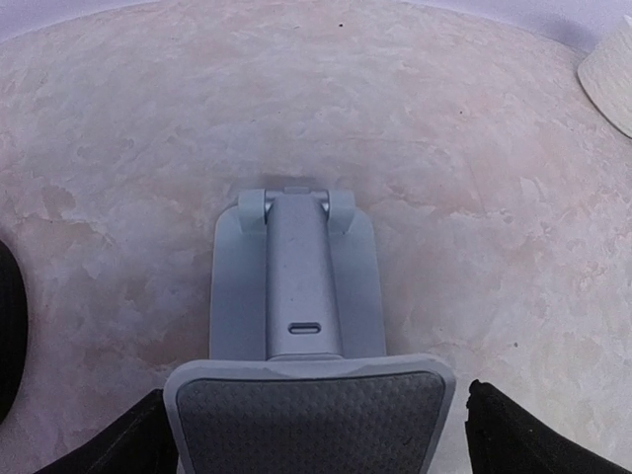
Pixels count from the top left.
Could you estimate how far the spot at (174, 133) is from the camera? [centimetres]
16.9 centimeters
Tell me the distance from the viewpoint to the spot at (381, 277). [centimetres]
14.7 centimeters
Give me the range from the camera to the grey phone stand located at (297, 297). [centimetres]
10.2 centimeters
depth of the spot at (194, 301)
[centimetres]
13.4 centimeters
